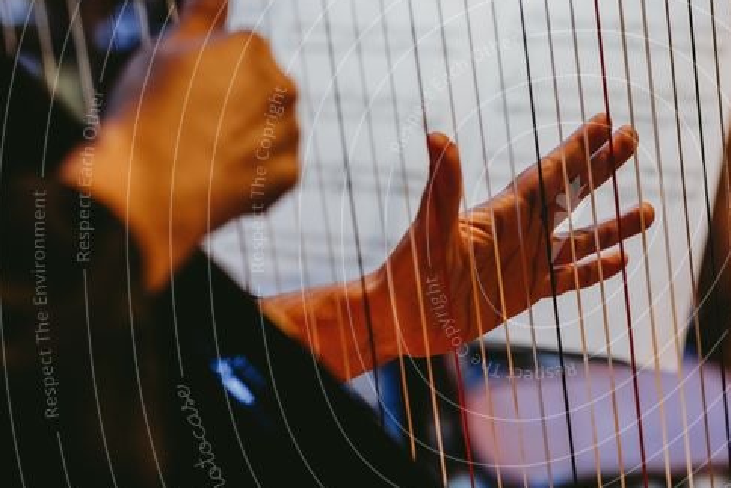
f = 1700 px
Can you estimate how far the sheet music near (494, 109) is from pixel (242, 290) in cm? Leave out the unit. 27
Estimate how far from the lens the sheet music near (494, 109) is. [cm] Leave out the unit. 141
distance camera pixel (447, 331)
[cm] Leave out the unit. 144
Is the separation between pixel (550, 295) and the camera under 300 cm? yes
